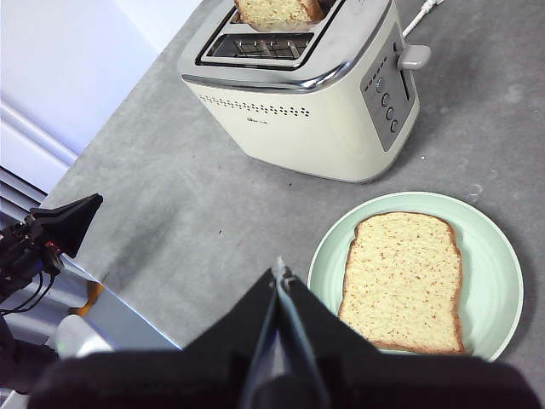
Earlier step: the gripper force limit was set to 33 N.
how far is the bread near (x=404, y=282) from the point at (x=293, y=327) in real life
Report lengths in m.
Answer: 0.312 m
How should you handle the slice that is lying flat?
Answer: Grip it gently by its edges so that the soft bread doesn't get squashed or torn.
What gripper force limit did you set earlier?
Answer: 33 N
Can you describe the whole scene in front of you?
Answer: A cream toaster with a shiny metal top stands on a grey surface, with a slice of bread sticking out of one slot. Nearby, another slice of bread lies on a pale green plate. Dark gripper fingers show at the bottom of the view, and another dark gripper is at the left beyond the table's edge.
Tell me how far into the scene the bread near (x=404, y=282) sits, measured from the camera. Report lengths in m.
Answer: 0.379 m
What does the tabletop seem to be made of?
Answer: It looks like stone or a stone-effect laminate with a mottled grey finish.
